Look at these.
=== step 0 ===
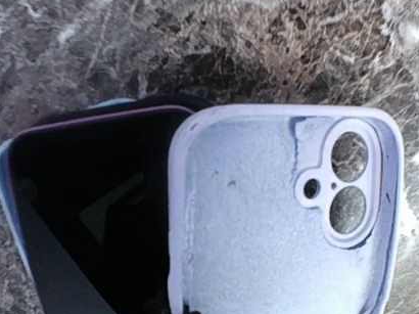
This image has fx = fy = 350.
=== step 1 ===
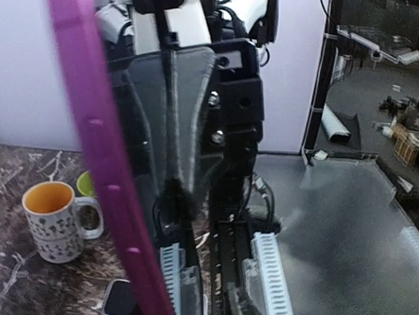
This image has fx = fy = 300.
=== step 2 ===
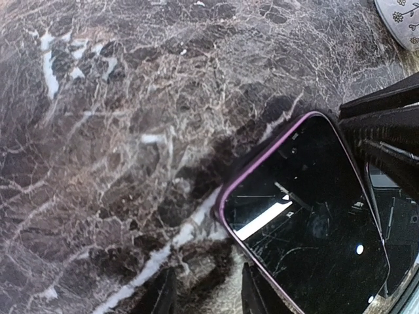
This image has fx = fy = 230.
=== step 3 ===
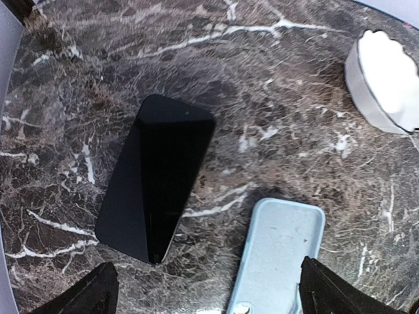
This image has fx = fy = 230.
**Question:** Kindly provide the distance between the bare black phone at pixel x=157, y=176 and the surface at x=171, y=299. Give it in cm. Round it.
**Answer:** approximately 12 cm

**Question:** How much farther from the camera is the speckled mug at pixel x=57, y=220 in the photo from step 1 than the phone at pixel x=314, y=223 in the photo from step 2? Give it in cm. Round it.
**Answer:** 32 cm

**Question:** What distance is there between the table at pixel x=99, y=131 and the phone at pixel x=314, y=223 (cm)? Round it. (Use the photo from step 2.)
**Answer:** approximately 11 cm

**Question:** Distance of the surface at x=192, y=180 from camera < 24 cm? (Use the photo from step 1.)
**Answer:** yes

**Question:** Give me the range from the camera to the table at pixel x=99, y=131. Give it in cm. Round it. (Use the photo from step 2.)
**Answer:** approximately 9 cm

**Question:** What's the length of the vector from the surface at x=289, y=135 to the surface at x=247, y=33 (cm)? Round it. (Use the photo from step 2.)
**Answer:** approximately 7 cm

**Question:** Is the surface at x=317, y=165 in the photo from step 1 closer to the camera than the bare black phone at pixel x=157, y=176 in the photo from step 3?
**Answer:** no

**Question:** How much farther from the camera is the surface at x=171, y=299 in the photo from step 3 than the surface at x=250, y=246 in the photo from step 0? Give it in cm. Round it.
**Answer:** 8 cm

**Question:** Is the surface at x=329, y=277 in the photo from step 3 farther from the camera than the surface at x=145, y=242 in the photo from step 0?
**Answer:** no

